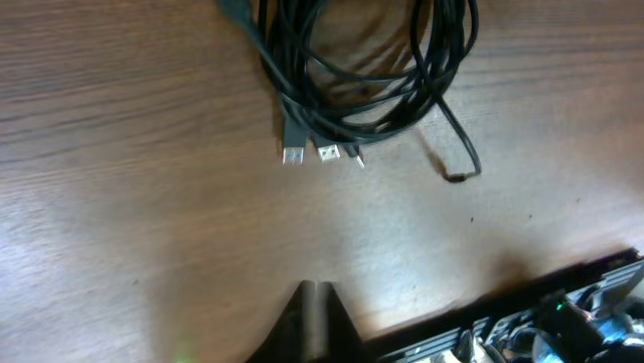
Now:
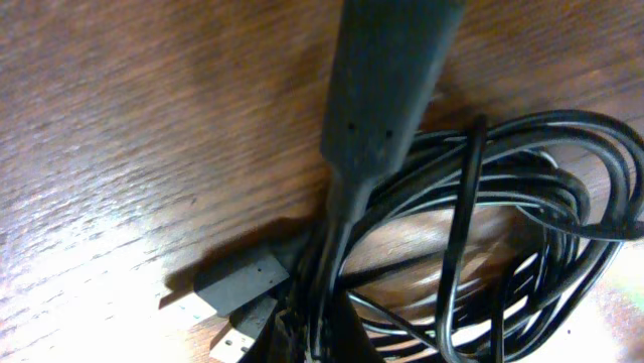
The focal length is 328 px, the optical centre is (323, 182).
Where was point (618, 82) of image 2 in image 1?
[514, 49]
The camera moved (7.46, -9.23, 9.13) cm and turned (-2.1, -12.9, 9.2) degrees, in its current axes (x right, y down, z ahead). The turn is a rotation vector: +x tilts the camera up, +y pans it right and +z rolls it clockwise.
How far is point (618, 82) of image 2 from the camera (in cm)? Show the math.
In image 1: (514, 49)
Lens distortion: small
With the camera's turn undone = (514, 49) rotated by (2.1, 12.9, -9.2) degrees = (603, -32)
Shift in y = -32 - 82 = -114 px
Pixels from centre = -32 - 182 = -214 px
Depth = (focal length × move down - pixels from centre × move ahead) / shift = (328 × (-9.23) - (-214) × 9.13) / (-114) = (-3027.44 - (-1953.82)) / (-114) = -1073.62 / (-114) = 9.4 cm
